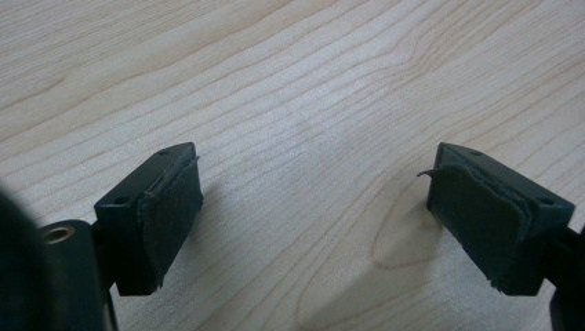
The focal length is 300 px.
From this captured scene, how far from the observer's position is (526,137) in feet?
0.377

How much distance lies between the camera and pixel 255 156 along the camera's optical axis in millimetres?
111

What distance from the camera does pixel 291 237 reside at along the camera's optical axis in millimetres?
98

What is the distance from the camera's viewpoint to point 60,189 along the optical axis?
105mm

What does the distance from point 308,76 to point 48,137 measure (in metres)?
0.105

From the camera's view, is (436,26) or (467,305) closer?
(467,305)

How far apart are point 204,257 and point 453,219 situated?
7.5 centimetres

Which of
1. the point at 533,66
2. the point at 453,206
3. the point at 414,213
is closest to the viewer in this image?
the point at 453,206

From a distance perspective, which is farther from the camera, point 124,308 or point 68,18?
point 68,18

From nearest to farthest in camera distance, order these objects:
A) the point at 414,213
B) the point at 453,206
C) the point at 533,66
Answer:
1. the point at 453,206
2. the point at 414,213
3. the point at 533,66

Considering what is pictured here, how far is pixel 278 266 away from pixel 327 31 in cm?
10.7

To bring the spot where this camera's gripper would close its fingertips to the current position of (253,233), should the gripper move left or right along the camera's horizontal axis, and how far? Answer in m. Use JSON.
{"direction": "left", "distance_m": 0.023}

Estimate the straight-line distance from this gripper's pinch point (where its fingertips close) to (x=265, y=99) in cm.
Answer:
3.7

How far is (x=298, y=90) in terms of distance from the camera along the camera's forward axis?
12.4cm

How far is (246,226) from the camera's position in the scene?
10.0cm

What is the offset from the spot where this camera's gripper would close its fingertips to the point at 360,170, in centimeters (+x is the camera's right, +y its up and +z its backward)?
(1.5, 0.0, 0.3)

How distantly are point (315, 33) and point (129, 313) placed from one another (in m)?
0.131

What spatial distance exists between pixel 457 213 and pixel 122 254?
0.082 metres

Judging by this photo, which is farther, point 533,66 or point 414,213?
point 533,66

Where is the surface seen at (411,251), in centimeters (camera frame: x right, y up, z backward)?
(3.8, -2.8, -9.6)

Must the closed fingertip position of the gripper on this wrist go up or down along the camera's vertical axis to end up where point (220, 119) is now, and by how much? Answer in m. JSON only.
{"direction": "up", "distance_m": 0.020}

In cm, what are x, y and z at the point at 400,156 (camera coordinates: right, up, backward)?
(4.0, 0.3, -11.1)

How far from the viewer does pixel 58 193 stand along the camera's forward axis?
0.104 m

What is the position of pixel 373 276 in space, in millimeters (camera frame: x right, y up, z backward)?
(25, -34, -93)

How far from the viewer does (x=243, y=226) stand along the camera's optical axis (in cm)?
10.0

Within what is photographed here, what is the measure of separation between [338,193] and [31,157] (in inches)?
4.48

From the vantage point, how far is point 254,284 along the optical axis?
0.303ft
